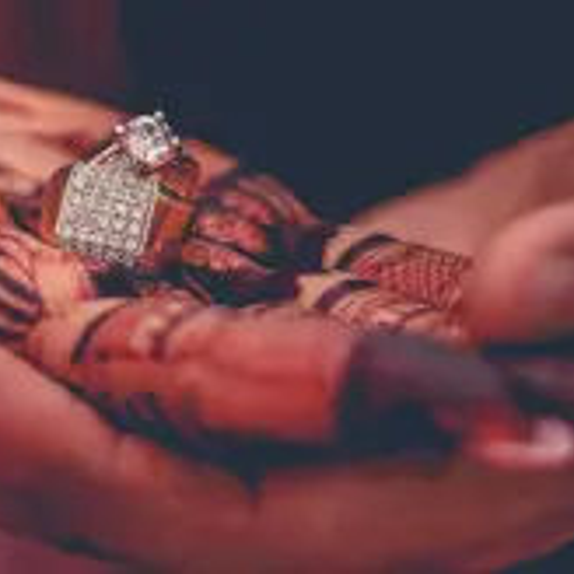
How far away does the diamond ring seen at (124, 197) sit from the point where this was shot? Reply in plain English.

Roughly 34.3 cm.

For my depth test, please say which of pixel (145, 152) and pixel (488, 127) is the farther object. Reply in plain English.

Pixel (488, 127), it's more distant.

How far does pixel (124, 334) lie from the point of view of this shot? Reply in plain English.

30.7 cm, roughly.

What is the depth value of pixel (75, 344)? Reply in plain English.

The camera is 31.4 cm from pixel (75, 344).

So how far is the diamond ring seen at (124, 197) from pixel (124, 334)? Reply in plain English.

About 4.1 cm apart.

Give an estimate of the distance between pixel (145, 152) and pixel (75, 344). Reply in plain English.

Approximately 4.4 cm.

